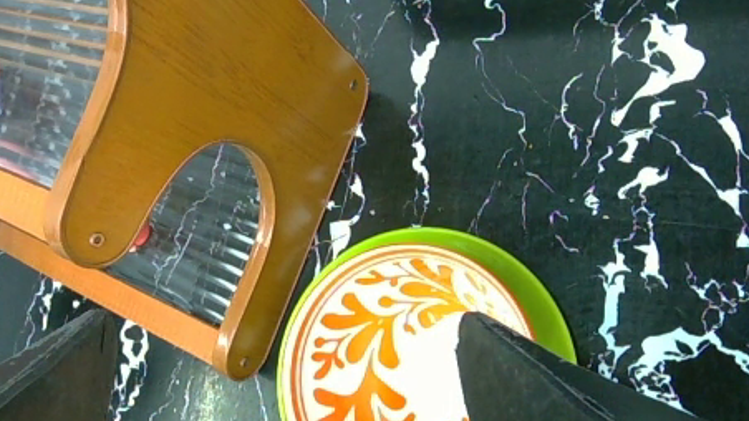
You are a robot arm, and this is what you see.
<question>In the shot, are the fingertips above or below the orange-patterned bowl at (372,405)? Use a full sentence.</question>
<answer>In the shot, the fingertips are above the orange-patterned bowl at (372,405).</answer>
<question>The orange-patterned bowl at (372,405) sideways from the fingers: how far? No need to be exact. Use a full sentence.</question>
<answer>Relative to the jaws, the side-to-side position of the orange-patterned bowl is 4 centimeters right.</answer>
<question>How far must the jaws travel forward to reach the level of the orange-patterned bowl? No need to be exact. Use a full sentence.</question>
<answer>The approach-axis offset between the TCP and the orange-patterned bowl is 6 centimeters.</answer>
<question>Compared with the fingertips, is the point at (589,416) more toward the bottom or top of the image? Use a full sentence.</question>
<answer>The point at (589,416) is nearer the bottom of the image than the fingertips.</answer>
